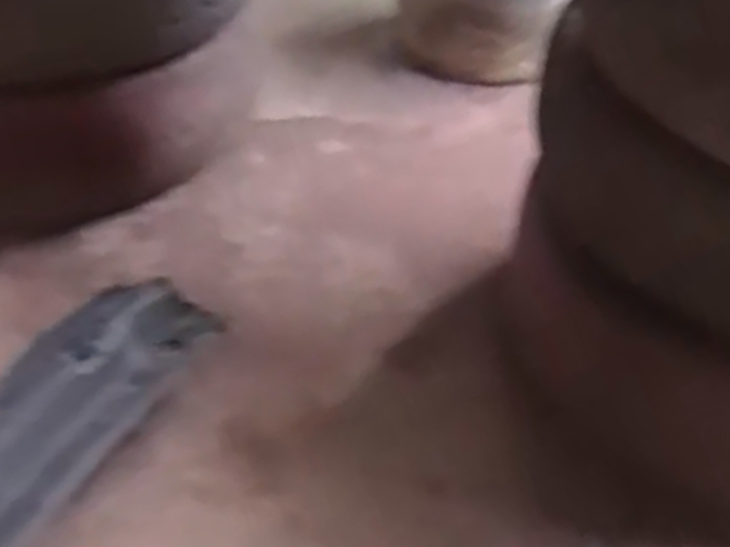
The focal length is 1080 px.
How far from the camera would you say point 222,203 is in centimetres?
133.3

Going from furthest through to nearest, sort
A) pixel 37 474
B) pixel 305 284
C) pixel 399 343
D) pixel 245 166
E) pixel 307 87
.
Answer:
pixel 307 87 > pixel 245 166 > pixel 305 284 > pixel 399 343 > pixel 37 474

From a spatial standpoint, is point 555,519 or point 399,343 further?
point 399,343

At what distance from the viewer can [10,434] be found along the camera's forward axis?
95.7cm

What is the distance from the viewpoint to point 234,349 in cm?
115.8

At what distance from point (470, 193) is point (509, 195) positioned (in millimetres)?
49

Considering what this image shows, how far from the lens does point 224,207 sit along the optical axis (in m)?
1.330

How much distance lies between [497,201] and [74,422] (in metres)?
0.611

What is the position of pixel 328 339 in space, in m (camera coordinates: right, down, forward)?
(-0.038, 0.071, 1.171)

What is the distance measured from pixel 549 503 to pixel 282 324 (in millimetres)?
373

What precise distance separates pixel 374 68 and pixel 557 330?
69.1 centimetres

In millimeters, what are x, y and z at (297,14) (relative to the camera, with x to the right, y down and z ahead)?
(-110, -427, 1780)

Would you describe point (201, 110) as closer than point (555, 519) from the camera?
No

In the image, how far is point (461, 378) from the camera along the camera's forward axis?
1.076 meters

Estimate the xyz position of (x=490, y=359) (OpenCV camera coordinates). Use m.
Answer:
(0.126, 0.086, 1.078)

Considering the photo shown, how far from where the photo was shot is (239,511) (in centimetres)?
102.4

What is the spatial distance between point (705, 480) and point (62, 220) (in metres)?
0.776

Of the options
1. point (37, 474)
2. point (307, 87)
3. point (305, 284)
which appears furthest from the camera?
point (307, 87)

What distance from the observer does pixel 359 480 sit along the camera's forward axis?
1.027m

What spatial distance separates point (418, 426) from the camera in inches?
41.58

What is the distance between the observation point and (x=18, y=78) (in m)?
1.257

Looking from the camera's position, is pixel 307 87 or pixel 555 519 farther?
pixel 307 87

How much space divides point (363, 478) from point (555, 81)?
0.439 m
